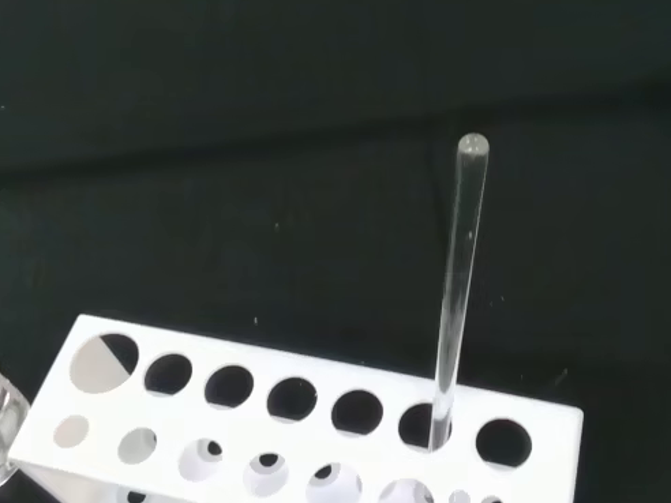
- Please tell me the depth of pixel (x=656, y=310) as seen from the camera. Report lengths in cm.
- Approximately 44.8 centimetres.
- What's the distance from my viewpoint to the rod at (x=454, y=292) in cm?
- The camera is 25.4 centimetres from the rod at (x=454, y=292).
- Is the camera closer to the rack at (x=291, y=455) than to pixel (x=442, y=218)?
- yes
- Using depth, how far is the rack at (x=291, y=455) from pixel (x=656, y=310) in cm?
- ~22.8 centimetres
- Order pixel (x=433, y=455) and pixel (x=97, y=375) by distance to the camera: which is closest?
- That's pixel (x=433, y=455).
